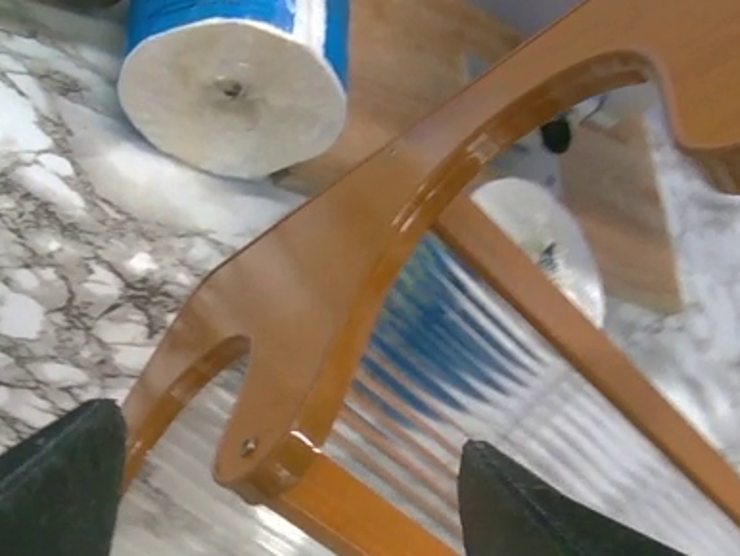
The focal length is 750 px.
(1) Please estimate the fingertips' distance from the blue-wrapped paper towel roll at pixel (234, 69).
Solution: 24.4 centimetres
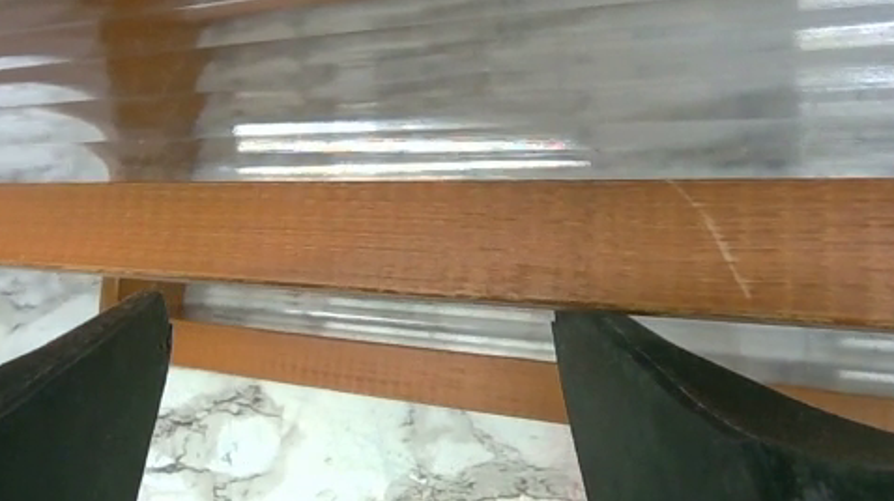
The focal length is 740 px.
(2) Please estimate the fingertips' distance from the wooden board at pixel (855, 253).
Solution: 8.7 centimetres
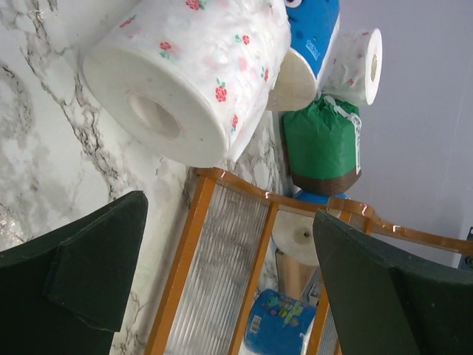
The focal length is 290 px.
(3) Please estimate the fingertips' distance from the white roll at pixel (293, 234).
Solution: 34.1 centimetres
